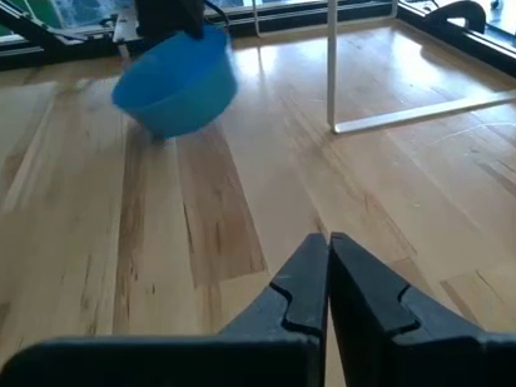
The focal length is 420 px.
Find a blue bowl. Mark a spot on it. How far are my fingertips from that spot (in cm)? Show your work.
Where the fingertips would meet: at (331, 252), depth ≈ 10.9 cm
Blue bowl: at (163, 83), depth ≈ 40.7 cm
Ahead = object depth - fingertip depth = 40.7 - 10.9 = 29.8 cm
Right of the fingertips ≈ -13.7 cm
Down from the fingertips ≈ -11.5 cm
Total distance = √(ahead² + right² + down²) = √(29.8² + (-13.7)² + (-11.5)²) = 34.8 cm
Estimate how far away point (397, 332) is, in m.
0.061
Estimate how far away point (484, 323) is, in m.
0.206
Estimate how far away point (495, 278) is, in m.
0.229
